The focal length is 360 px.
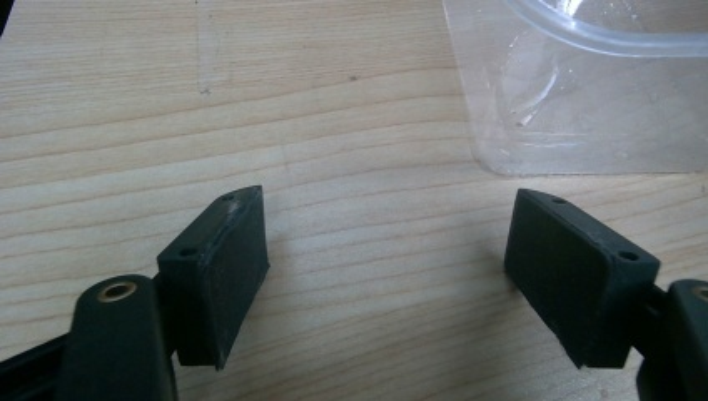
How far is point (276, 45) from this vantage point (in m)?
0.145

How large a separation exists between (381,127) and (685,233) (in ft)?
0.367

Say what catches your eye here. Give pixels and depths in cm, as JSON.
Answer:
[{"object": "lid", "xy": [586, 86], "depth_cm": 13.7}]

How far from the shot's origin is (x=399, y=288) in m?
0.103

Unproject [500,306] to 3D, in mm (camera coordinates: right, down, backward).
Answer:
(42, 30, -103)

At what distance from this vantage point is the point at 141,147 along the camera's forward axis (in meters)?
0.123

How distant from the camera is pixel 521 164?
12.6 cm

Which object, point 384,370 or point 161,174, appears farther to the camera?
point 161,174

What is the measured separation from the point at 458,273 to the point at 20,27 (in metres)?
0.197

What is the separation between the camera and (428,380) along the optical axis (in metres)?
0.093

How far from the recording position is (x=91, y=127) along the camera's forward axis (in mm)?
126

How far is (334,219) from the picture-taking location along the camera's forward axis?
0.368ft

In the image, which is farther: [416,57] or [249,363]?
[416,57]

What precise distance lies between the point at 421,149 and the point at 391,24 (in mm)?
64

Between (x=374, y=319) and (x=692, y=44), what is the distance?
170mm

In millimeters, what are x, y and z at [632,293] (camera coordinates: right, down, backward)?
(51, 17, -65)

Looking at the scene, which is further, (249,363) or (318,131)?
(318,131)

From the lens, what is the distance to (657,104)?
133mm
